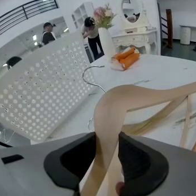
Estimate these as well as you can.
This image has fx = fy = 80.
Quick one: depth of pixel (65,134) (centimetres)? Answer: 24.4 centimetres
From this vantage point, how far off is pixel (99,122) (centimetres)? Answer: 11.4 centimetres
Camera-to-pixel (135,28) range (centimetres)? Answer: 124.4 centimetres
From where this photo was taken, how far away is pixel (42,51) (centimetres)? Answer: 16.8 centimetres
